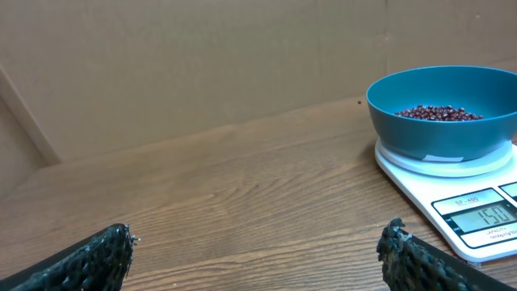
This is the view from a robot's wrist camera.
Q1. which way to nudge the arm for the scale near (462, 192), left or right
A1. right

Q2. How much do the fingers need to go left or right to get in line with the display near (483, 217), in inches? Number only. Count right as positive.
A2. +8.5

Q3. How far does the bowl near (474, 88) sit from the gripper fingertips, in inches? Number only.
A3. 15.6

Q4. What is the depth gap between the gripper fingertips and the scale, along the approach direction only, in inches? Number only.
A4. 6.1

Q5. What forward distance along the tool axis separates the fingertips from the display near (483, 217), in inches? Number only.
A5. 4.9

